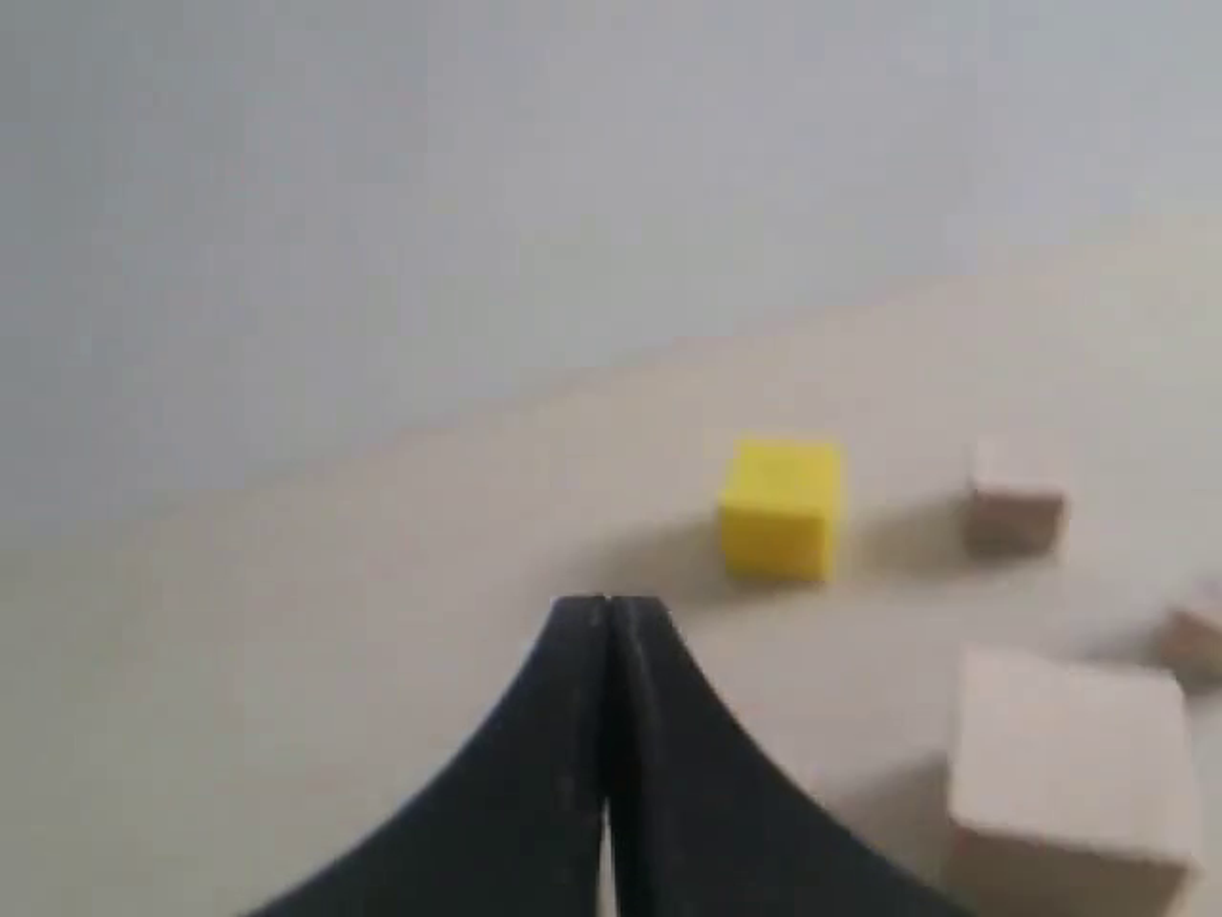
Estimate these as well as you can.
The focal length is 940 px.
I'm about to grab the yellow cube @ (778, 507). How wide is it (millimetres)? Roughly is fine. Answer: 63 mm
The yellow cube @ (778, 507) or the small cube @ (1075, 807): which one is farther away from the camera? Answer: the yellow cube
